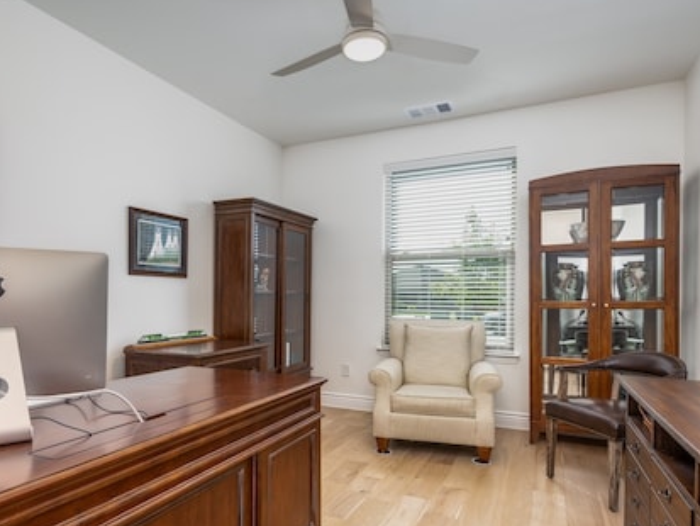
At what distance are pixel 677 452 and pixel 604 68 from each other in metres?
2.88

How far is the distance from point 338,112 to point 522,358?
8.71ft

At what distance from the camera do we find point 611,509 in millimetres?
2597

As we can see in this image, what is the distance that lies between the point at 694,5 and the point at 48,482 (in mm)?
3703

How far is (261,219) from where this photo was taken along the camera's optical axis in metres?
4.02

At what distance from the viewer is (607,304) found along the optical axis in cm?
357

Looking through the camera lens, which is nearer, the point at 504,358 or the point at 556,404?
the point at 556,404

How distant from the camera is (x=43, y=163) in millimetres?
2637

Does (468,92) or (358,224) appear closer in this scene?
(468,92)

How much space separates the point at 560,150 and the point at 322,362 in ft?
9.42

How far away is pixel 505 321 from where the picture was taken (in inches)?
169

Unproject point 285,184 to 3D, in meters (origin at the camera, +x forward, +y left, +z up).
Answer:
(5.17, 0.71, 0.84)

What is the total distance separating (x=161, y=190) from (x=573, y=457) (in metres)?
3.57

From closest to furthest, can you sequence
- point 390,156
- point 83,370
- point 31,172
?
point 83,370 < point 31,172 < point 390,156

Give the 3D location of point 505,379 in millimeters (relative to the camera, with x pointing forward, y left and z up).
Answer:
(4190, -1328, -1015)

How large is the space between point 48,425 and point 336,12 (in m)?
2.56

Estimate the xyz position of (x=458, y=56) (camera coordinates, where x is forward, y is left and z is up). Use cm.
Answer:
(267, -56, 108)

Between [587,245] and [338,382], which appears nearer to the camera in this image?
[587,245]

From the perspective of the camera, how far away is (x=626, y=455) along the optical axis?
224 cm

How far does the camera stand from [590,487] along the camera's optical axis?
2909 mm

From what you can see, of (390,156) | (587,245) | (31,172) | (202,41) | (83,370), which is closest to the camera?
(83,370)

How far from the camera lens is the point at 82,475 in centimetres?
93

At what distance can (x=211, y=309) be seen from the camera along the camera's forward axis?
400cm
